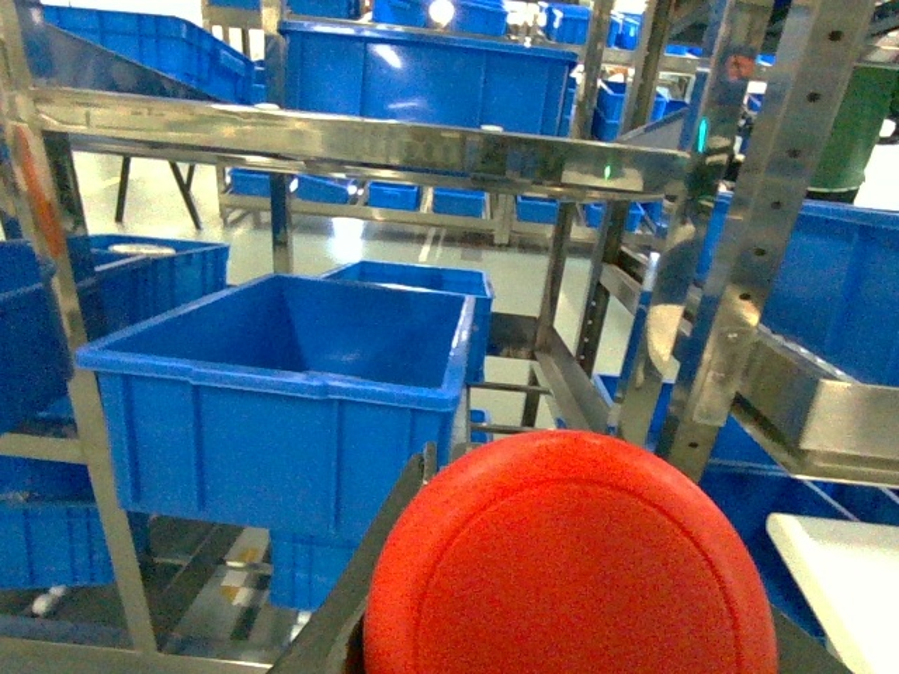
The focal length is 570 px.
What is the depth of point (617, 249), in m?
1.229
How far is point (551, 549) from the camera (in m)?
0.062
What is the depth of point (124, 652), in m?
0.890
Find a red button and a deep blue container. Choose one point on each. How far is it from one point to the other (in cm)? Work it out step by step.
Red button: at (569, 575), depth ≈ 6.2 cm
Deep blue container: at (281, 409), depth ≈ 50.2 cm
Gap in the image plane ≈ 17.3 cm
Depth gap = 50.2 - 6.2 = 44.0 cm
Total distance = sqrt(gap in the image plane^2 + depth gap^2) = sqrt(17.3^2 + 44.0^2) = 47.3 cm
